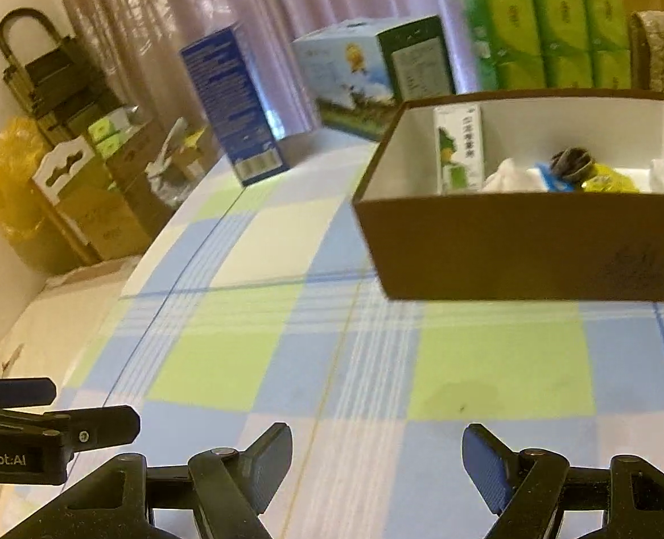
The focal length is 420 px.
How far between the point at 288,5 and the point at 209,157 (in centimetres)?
68.0

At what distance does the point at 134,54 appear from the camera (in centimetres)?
166.9

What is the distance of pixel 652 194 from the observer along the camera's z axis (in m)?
0.246

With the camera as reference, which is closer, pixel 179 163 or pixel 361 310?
pixel 361 310

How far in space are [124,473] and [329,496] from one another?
0.809 feet

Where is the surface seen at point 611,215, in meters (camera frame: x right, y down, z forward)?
(0.209, -0.048, 0.272)

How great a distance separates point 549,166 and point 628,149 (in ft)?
0.388

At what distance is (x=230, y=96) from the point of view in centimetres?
65.0

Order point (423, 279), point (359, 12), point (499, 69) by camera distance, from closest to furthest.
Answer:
point (423, 279)
point (499, 69)
point (359, 12)

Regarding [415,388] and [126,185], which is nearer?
[415,388]

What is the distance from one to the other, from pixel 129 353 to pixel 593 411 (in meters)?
0.525

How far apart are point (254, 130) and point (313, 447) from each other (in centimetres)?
54.4

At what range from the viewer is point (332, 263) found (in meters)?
0.502

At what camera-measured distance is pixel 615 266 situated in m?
0.301

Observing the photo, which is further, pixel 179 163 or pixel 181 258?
pixel 179 163

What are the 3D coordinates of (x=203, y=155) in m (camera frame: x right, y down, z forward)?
(-0.404, -0.363, 1.266)

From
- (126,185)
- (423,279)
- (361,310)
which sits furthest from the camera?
(126,185)

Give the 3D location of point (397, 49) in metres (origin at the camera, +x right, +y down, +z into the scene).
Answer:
(0.086, -0.325, 0.560)

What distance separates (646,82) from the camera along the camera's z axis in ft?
1.746

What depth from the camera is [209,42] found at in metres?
0.588

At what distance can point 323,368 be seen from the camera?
0.385 m

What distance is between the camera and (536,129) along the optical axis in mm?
476

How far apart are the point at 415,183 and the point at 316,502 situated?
39.4 cm
